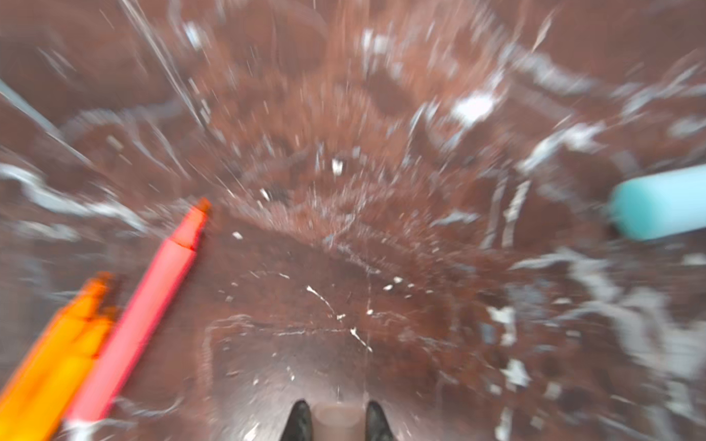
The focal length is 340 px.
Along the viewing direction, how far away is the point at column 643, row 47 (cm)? roughly 18.6 cm
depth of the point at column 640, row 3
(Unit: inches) roughly 7.5 in
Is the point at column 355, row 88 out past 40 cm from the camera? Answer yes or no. no
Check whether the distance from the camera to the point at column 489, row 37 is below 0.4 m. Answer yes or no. yes
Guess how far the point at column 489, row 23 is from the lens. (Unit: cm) roughly 19.5 cm
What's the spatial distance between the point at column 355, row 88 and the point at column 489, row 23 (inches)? roughly 3.2 in
